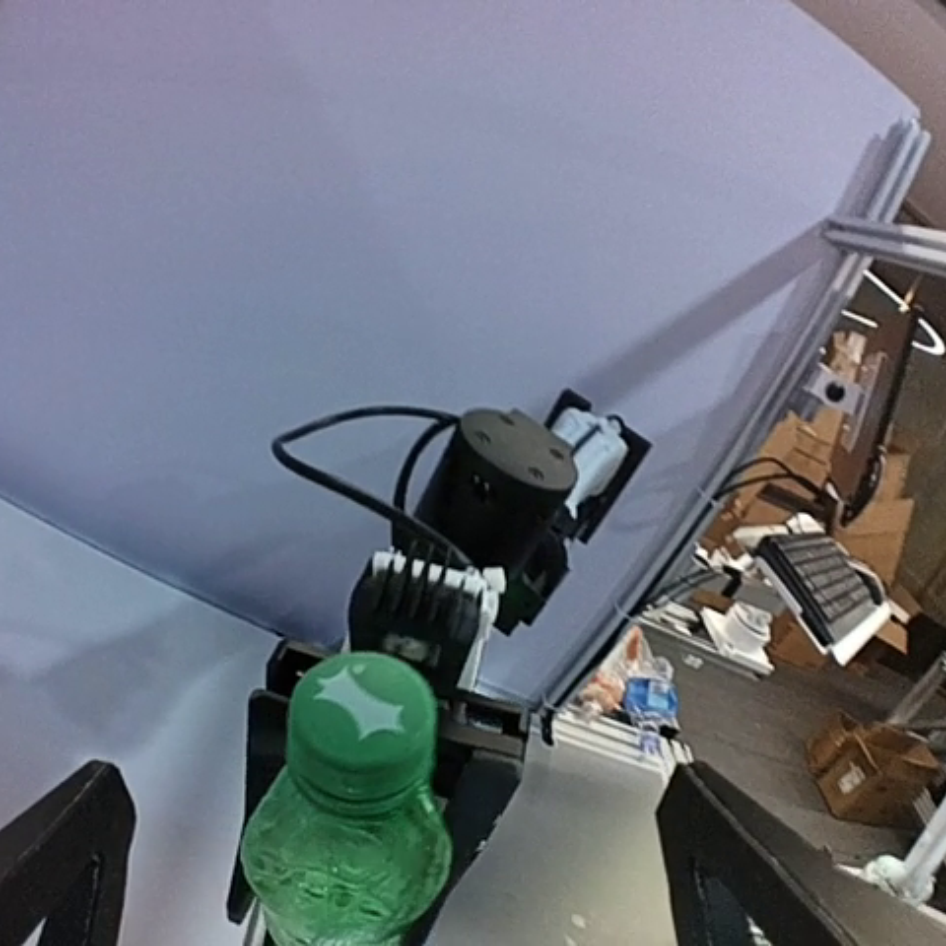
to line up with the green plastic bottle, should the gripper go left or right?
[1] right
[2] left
2
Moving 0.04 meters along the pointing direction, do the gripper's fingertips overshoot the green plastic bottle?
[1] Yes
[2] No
1
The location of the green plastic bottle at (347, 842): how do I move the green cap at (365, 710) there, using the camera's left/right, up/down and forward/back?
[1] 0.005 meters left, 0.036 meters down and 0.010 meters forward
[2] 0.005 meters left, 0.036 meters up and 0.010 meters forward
1
